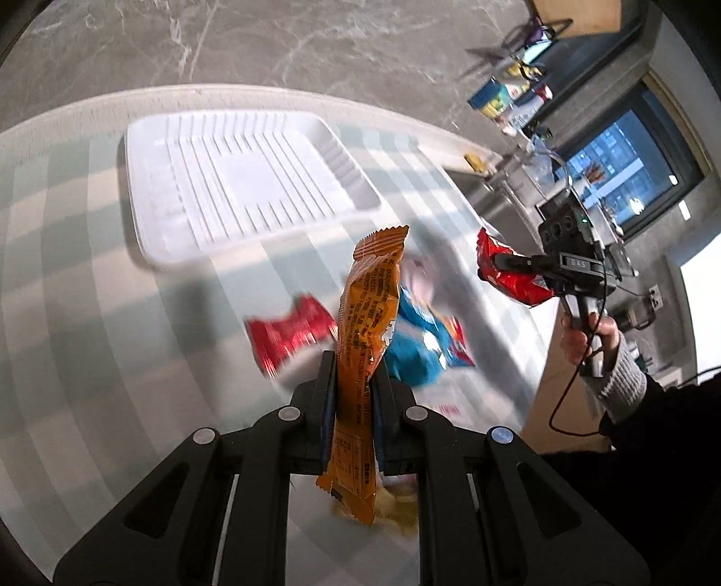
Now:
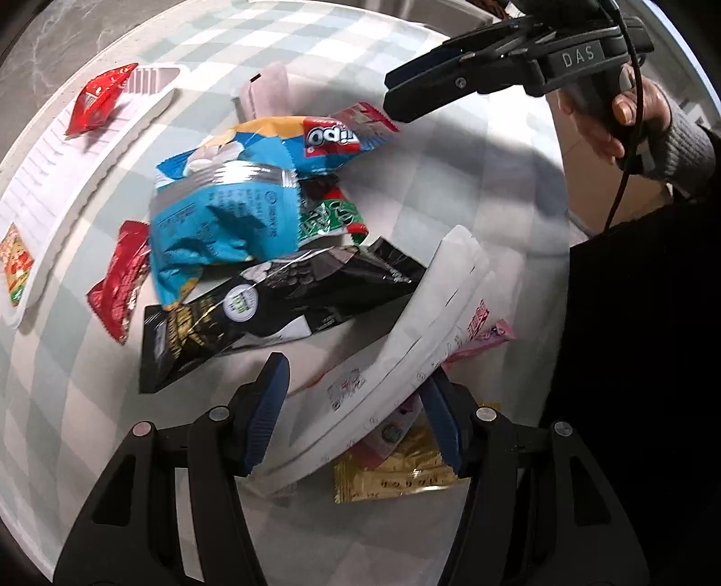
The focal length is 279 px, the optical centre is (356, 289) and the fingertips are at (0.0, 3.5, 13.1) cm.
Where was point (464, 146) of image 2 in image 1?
[495, 353]
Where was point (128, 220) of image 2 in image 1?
[313, 297]
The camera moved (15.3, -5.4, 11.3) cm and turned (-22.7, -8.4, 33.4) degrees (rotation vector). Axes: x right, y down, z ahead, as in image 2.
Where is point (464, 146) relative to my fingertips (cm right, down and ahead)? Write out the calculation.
In image 1: (495, 353)
Lens distortion: too large to triangulate
Estimated depth: about 25.0 cm
Right of the camera: about 11.4 cm
Down from the camera: about -15.1 cm
From the fingertips = (right, down, depth) - fingertips = (11.4, -15.1, 25.0) - (0.0, 3.5, 13.1) = (11.4, -18.6, 11.9) cm
Would the fingertips close on that exact spot? no
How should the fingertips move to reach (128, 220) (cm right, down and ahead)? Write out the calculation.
In image 1: (313, 297)
Lens distortion: too large to triangulate
Estimated depth: about 16.2 cm
Right of the camera: about -18.3 cm
Down from the camera: about -5.5 cm
From the fingertips = (right, down, depth) - fingertips = (-18.3, -5.5, 16.2) - (0.0, 3.5, 13.1) = (-18.3, -9.0, 3.1) cm
Would the fingertips close on that exact spot? no
